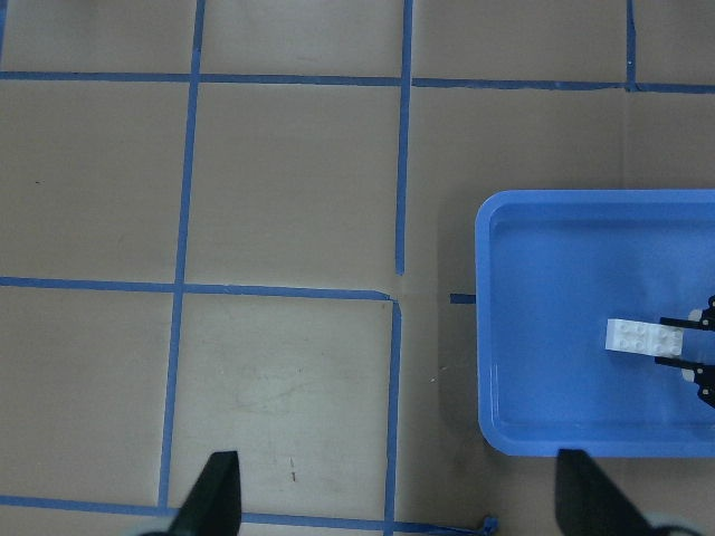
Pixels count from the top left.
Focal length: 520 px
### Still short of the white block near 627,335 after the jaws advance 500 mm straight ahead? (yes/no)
No

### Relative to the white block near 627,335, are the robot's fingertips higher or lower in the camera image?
Lower

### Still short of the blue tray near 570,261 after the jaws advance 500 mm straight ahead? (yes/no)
No

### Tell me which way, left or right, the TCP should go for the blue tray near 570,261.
Right

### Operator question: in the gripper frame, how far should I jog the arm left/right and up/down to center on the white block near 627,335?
Right by 10.1 in / down by 1.9 in

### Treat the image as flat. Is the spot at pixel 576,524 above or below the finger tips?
Below

